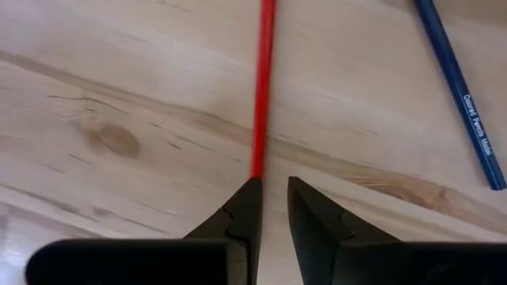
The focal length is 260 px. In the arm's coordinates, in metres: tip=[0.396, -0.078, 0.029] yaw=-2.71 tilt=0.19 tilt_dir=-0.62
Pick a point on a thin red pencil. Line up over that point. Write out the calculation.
Thin red pencil: pixel (257, 150)
Spot straight below the gripper: (279, 165)
Offset right in the image ≈ -0.013 m
Offset up in the image ≈ 0.009 m
Image right, in the arm's axes = (cos(yaw), sin(yaw)) = (cos(-2.71), sin(-2.71)) = (-0.908, -0.418)
Image up, in the arm's axes = (-sin(yaw), cos(yaw)) = (0.418, -0.908)
Move = offset right * image right + offset up * image up = -0.013 * (-0.908, -0.418) + 0.009 * (0.418, -0.908) = (0.016, -0.003) m
Goal = tip + move = (0.396, -0.078) + (0.016, -0.003) = (0.412, -0.081) m
Distance to move = sqrt(0.016^2 + (-0.003)^2) = 0.016 m
Lined up before moving (within 0.02 m)? 0.016 < 0.02, so yes
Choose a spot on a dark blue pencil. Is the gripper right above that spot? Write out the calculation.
Dark blue pencil: pixel (456, 84)
Spot straight below the gripper: (279, 165)
Offset right in the image ≈ 0.089 m
Offset up in the image ≈ 0.046 m
Image right, in the arm's axes = (cos(yaw), sin(yaw)) = (cos(-2.71), sin(-2.71)) = (-0.908, -0.418)
Image up, in the arm's axes = (-sin(yaw), cos(yaw)) = (0.418, -0.908)
Move = offset right * image right + offset up * image up = 0.089 * (-0.908, -0.418) + 0.046 * (0.418, -0.908) = (-0.062, -0.079) m
Goal = tip + move = (0.396, -0.078) + (-0.062, -0.079) = (0.334, -0.157) m
Distance to move = sqrt((-0.062)^2 + (-0.079)^2) = 0.100 m
Lined up (within 0.02 m)? 0.100 >= 0.02, so no
